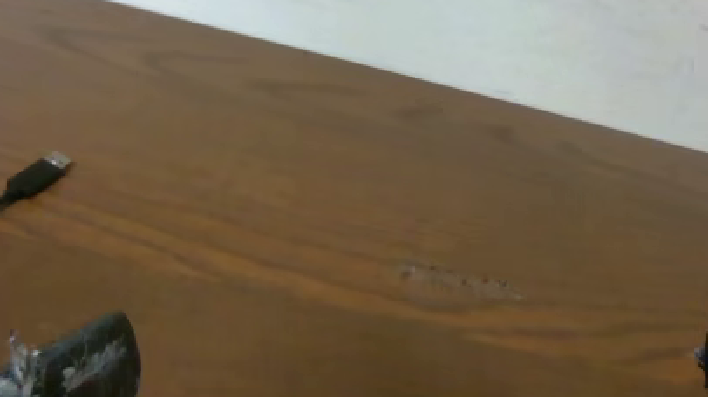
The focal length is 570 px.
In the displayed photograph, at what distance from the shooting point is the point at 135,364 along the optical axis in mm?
103

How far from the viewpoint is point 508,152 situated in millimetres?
495

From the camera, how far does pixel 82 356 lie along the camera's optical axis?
86mm

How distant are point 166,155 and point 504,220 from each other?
246 mm

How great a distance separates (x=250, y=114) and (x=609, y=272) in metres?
0.302

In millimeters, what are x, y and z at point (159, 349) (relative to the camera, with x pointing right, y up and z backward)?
(-91, -71, -283)

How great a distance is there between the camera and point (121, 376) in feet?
0.316

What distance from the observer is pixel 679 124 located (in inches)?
22.32

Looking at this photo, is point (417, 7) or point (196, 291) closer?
point (196, 291)

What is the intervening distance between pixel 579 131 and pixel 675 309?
242 millimetres

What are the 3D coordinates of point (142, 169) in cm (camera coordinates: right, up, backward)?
(-13.9, 2.0, -39.0)

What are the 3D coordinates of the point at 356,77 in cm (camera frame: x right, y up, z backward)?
(0.4, 12.1, -56.0)

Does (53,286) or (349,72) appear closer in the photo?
(53,286)

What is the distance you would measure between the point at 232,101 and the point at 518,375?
1.035 ft

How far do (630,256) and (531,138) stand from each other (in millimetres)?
161

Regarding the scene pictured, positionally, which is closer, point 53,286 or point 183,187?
point 53,286

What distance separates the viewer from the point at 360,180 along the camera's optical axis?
1.387ft

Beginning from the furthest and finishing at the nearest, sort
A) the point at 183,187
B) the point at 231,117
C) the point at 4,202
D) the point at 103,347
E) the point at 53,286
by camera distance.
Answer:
the point at 231,117, the point at 183,187, the point at 4,202, the point at 53,286, the point at 103,347

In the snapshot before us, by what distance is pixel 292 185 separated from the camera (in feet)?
1.321

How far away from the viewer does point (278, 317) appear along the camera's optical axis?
0.309 m

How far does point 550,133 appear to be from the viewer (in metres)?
0.543

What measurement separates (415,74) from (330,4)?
111mm

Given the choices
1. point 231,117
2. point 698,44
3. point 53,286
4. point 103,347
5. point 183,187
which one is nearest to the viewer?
point 103,347
